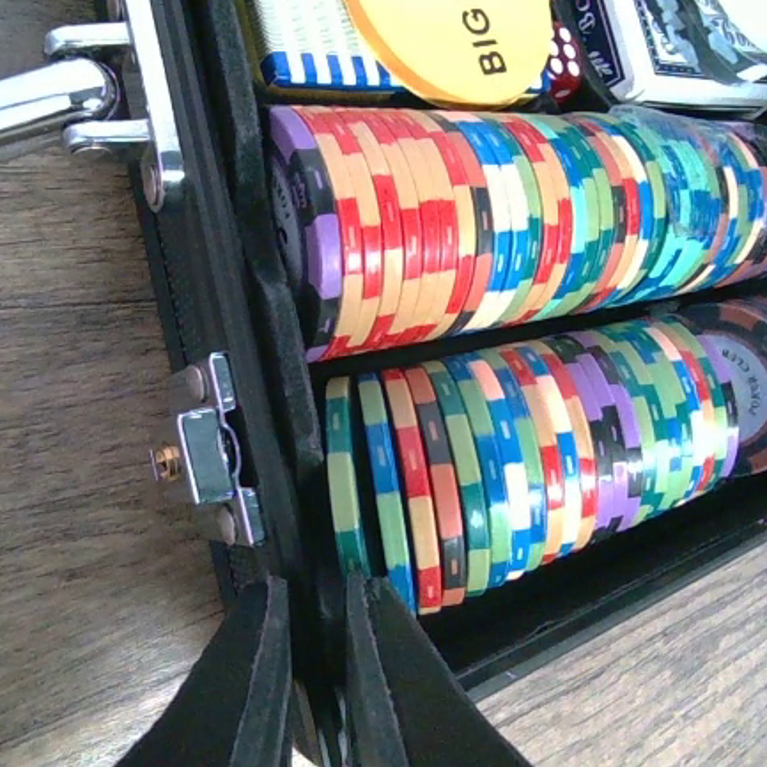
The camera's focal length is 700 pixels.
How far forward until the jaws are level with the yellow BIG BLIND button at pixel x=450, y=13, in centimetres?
7.0 centimetres.
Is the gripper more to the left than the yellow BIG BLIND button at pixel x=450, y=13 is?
Yep.
